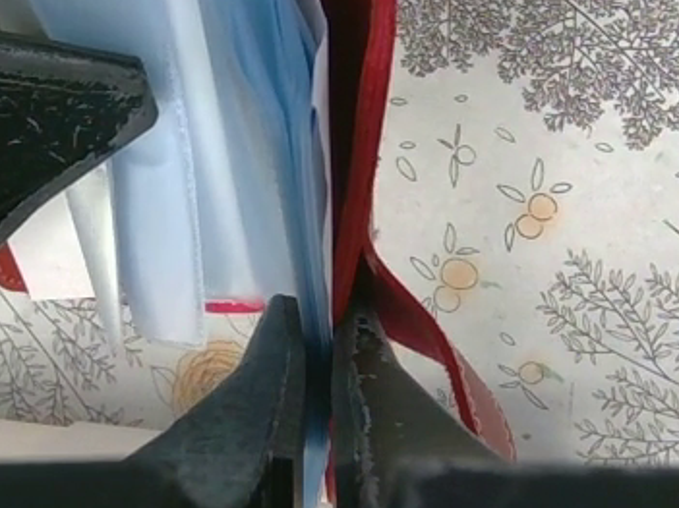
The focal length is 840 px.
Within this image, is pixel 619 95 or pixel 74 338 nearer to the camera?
pixel 619 95

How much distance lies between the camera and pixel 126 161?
162 millimetres

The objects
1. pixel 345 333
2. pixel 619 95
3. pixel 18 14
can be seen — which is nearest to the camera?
pixel 345 333

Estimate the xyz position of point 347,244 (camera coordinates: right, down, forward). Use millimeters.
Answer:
(1, -2, 130)

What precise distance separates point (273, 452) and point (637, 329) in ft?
0.772

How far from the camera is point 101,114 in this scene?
0.150 metres

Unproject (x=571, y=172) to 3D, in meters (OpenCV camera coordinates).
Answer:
(0.079, -0.028, 0.284)

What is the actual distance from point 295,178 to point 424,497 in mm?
96

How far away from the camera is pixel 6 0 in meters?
0.147

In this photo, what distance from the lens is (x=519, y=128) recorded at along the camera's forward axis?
284 millimetres

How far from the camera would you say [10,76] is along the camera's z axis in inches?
5.23

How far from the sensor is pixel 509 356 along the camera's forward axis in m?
0.298

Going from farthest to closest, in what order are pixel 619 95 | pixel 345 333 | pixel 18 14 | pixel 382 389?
1. pixel 619 95
2. pixel 18 14
3. pixel 345 333
4. pixel 382 389

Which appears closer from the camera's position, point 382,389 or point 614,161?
point 382,389

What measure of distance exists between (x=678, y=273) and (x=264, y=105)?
0.200 meters

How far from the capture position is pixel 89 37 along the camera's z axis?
14.9 centimetres

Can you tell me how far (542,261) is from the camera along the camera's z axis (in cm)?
29.1

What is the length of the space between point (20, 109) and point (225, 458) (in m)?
0.085

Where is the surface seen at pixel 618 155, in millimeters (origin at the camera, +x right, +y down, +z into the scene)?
(94, -33, 281)

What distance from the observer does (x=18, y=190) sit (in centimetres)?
14.8

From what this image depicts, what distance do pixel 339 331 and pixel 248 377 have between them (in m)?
0.023

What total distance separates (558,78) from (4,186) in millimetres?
194
